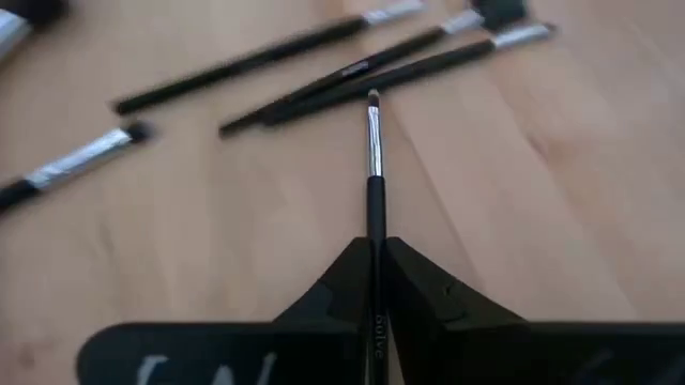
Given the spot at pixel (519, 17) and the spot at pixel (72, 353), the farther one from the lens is the spot at pixel (519, 17).
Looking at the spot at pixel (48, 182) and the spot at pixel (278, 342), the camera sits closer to the spot at pixel (278, 342).
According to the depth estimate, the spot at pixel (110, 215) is 9.3 cm from the camera.
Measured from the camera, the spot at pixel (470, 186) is 10.5 cm away.
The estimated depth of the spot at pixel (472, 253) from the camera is 9.8 cm.
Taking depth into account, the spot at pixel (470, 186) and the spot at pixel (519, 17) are 7.5 cm apart.
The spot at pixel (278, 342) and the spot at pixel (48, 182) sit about 9.7 cm from each other.
